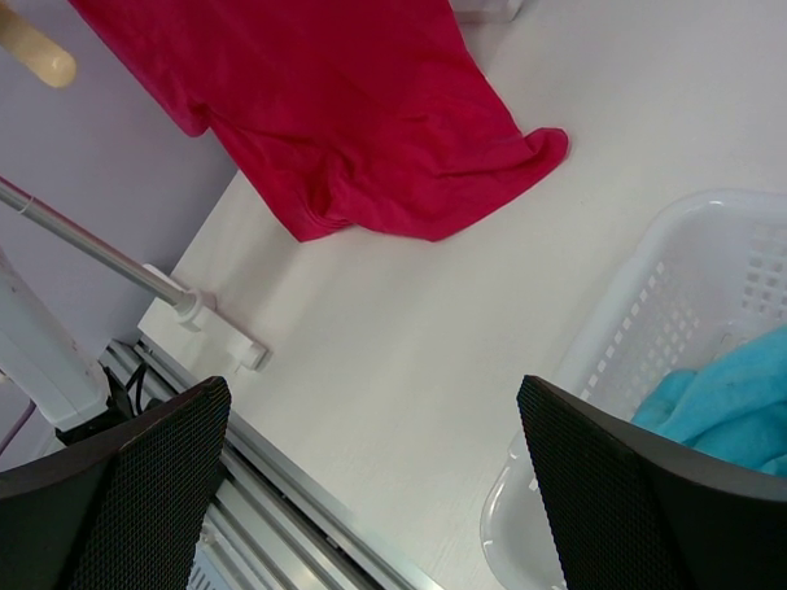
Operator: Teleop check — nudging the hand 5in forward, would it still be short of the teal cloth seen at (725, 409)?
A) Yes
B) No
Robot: B
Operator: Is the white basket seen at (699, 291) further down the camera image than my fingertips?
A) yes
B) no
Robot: B
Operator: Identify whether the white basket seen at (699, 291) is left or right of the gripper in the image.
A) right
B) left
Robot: A
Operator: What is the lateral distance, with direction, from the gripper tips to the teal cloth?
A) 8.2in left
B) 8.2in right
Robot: B
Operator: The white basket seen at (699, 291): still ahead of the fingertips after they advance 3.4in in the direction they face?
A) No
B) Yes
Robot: B
